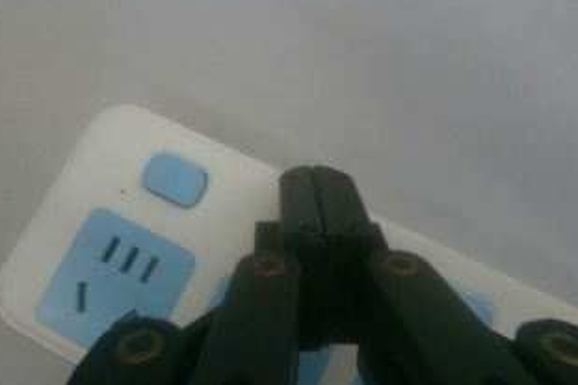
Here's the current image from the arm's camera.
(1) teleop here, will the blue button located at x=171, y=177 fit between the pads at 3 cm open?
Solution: Yes
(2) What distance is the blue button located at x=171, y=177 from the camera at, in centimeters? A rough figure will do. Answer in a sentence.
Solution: The distance between the lens and the blue button located at x=171, y=177 is 12 cm.
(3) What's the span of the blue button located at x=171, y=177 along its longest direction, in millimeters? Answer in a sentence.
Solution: Taking its longest dimension, the blue button located at x=171, y=177 measures about 18 mm.
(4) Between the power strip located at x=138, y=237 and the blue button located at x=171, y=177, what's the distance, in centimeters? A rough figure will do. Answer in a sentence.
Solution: In the real scene, the power strip located at x=138, y=237 and the blue button located at x=171, y=177 are separated by 2 cm, point to point.
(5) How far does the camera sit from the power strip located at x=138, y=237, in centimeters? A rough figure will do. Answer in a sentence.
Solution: In this image, the depth of the power strip located at x=138, y=237 is roughly 11 cm.
